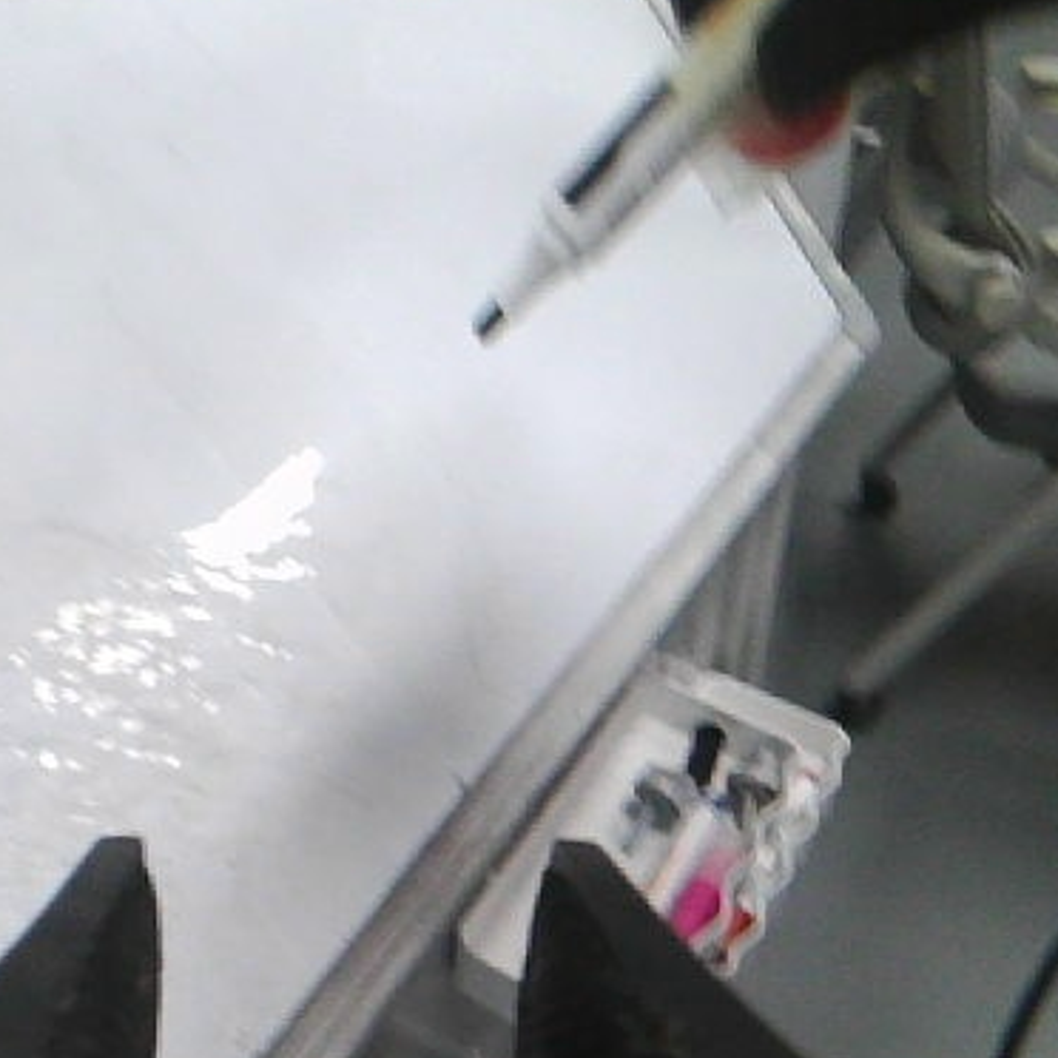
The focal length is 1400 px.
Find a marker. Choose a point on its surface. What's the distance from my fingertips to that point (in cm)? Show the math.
Where the fingertips would meet: pixel (346, 936), depth ~ 11.6 cm
Marker: pixel (686, 103), depth ~ 27.0 cm
Forward = object depth - fingertip depth = 27.0 - 11.6 = 15.4 cm
Right of the fingertips ~ 6.5 cm
Down from the fingertips ~ -11.6 cm
Straight-line distance = sqrt(forward**2 + right**2 + down**2) = sqrt(15.4**2 + 6.5**2 + (-11.6)**2) = 20.3 cm
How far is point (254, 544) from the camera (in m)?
0.409
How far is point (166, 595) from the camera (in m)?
0.383
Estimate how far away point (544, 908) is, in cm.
10.7
